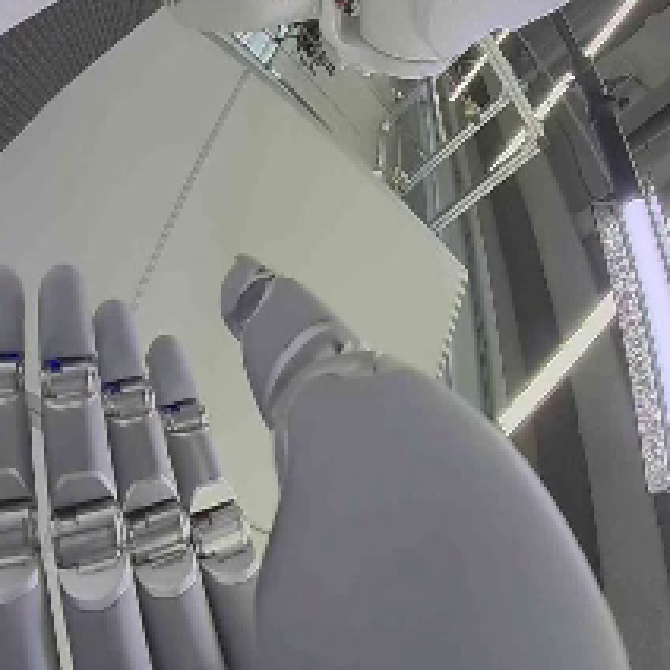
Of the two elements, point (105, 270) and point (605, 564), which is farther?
point (605, 564)

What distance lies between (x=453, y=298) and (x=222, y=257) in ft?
2.74

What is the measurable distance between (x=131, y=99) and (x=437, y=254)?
1084 millimetres

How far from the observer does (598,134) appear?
638 millimetres

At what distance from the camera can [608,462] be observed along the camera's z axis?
236.5 cm

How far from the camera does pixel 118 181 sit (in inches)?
41.74

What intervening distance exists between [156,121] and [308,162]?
0.47 meters

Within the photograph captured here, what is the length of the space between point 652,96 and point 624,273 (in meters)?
3.40

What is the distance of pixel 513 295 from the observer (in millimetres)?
3013

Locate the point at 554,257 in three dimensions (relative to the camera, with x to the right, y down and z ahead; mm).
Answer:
(1535, -476, 2819)

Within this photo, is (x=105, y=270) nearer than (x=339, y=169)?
Yes

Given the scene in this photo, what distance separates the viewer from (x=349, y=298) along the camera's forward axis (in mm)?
1373

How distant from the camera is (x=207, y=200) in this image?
1.19 metres

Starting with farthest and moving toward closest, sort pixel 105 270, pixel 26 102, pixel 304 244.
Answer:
pixel 304 244
pixel 105 270
pixel 26 102

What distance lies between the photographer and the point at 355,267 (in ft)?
4.57

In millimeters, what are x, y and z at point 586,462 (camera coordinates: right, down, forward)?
(1659, 613, 2490)

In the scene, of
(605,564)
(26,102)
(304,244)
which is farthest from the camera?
(605,564)

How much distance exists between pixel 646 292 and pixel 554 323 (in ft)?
7.78

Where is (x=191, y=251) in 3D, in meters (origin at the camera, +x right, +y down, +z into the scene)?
(-0.396, -0.195, 1.156)

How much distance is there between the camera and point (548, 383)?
5.755 feet

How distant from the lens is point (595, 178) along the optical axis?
266.1cm

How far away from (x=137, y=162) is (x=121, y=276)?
0.26 metres

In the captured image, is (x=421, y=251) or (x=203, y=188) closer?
(x=203, y=188)
